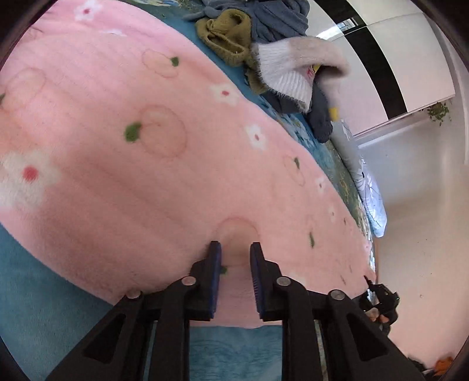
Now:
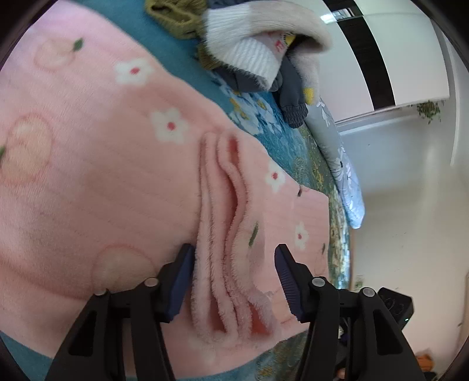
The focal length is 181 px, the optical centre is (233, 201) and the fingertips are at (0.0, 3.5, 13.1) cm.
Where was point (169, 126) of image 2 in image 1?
[255, 137]
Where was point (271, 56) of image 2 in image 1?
[307, 84]
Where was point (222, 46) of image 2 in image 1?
[273, 77]
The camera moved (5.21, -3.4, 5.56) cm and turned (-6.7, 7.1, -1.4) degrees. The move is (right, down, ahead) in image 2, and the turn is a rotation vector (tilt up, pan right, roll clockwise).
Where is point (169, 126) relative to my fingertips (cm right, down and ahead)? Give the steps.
Same point in image 1: (255, 137)
Lens distortion: too large to triangulate
Estimated depth ≈ 12.5 cm
Right of the camera ≈ -4.9 cm
Down from the camera ≈ -5.8 cm
From the fingertips = (right, down, depth) - fingertips = (-4.9, -5.8, 12.5) - (0.0, 3.5, 13.1) = (-4.9, -9.3, -0.6) cm
Between the fingers? no
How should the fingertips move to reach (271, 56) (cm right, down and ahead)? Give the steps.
Same point in image 1: (307, 84)
Lens distortion: too large to triangulate
Estimated depth ≈ 18.6 cm
Right of the camera ≈ 5.3 cm
Down from the camera ≈ -20.0 cm
From the fingertips = (right, down, depth) - fingertips = (5.3, -20.0, 18.6) - (0.0, 3.5, 13.1) = (5.3, -23.5, 5.5) cm
Between the fingers? no
